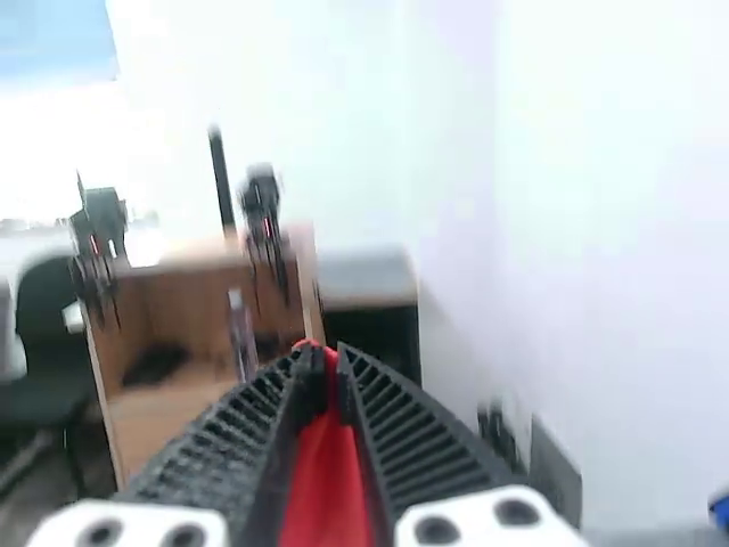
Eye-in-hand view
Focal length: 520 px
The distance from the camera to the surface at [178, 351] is 66 inches.
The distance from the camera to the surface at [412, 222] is 75 inches.
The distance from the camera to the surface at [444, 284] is 69 inches.
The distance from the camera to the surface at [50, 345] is 83 inches.
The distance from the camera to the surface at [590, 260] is 39 inches.
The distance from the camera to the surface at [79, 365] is 83 inches.
